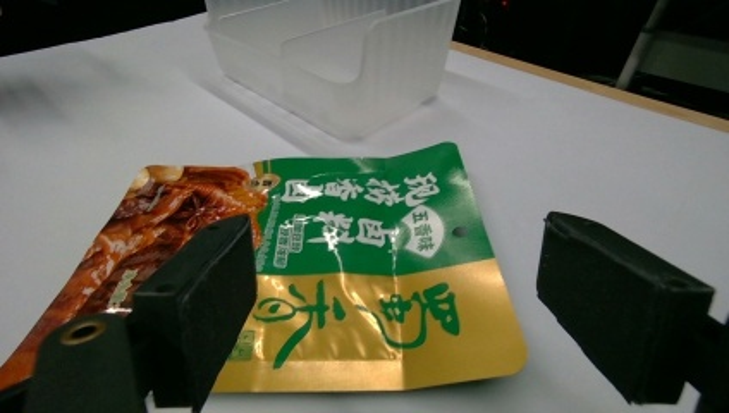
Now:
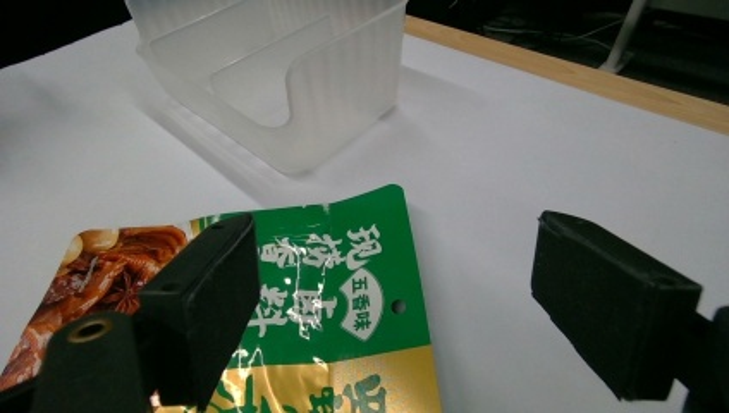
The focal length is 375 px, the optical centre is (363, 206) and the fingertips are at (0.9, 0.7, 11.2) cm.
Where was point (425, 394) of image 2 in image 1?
[494, 296]
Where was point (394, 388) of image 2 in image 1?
[462, 292]
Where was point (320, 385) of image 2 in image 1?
[389, 292]
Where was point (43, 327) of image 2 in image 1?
[115, 236]
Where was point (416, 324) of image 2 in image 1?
[479, 244]
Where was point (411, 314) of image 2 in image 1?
[473, 237]
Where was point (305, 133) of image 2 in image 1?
[367, 95]
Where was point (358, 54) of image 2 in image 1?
[417, 35]
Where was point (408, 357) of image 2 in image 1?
[473, 268]
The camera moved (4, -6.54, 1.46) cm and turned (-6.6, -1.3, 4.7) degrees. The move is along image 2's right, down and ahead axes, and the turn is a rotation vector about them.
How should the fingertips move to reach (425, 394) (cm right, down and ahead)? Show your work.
Same point in image 1: (494, 296)
Lens distortion: small
Corrected for the turn = (494, 296) rotated by (6.6, 1.3, -4.7) degrees = (506, 241)
Disparity in y = 241 - 394 = -153 px
Pixels from centre = 241 - 206 = 35 px
Depth = (focal length * move down - pixels from centre * move ahead) / disparity = (375 * (-6.54) - 35 * 1.46) / (-153) = (-2452.5 - 51.1) / (-153) = -2503.6 / (-153) = 16.4 cm
Right of the camera = (x - centre x) * depth / focal length = (425 - 363) * 16.4 / 375 = 2.7 cm
Down from the camera = (y - centre y) * depth / focal length = (394 - 206) * 16.4 / 375 = 8.2 cm
Offset = (right, down, depth) - fingertips = (2.7, 8.2, 16.4) - (0.9, 0.7, 11.2) = (1.8, 7.5, 5.2) cm
Is that point where the fingertips would close? no
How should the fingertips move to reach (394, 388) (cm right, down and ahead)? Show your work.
Same point in image 1: (462, 292)
Lens distortion: small
Corrected for the turn = (462, 292) rotated by (6.6, 1.3, -4.7) degrees = (474, 239)
Disparity in y = 239 - 388 = -149 px
Pixels from centre = 239 - 206 = 33 px
Depth = (focal length * move down - pixels from centre * move ahead) / disparity = (375 * (-6.54) - 33 * 1.46) / (-149) = (-2452.5 - 48.18) / (-149) = -2500.68 / (-149) = 16.8 cm
Right of the camera = (x - centre x) * depth / focal length = (394 - 363) * 16.8 / 375 = 1.4 cm
Down from the camera = (y - centre y) * depth / focal length = (388 - 206) * 16.8 / 375 = 8.2 cm
Offset = (right, down, depth) - fingertips = (1.4, 8.2, 16.8) - (0.9, 0.7, 11.2) = (0.5, 7.5, 5.6) cm
Is that point where the fingertips would close? no
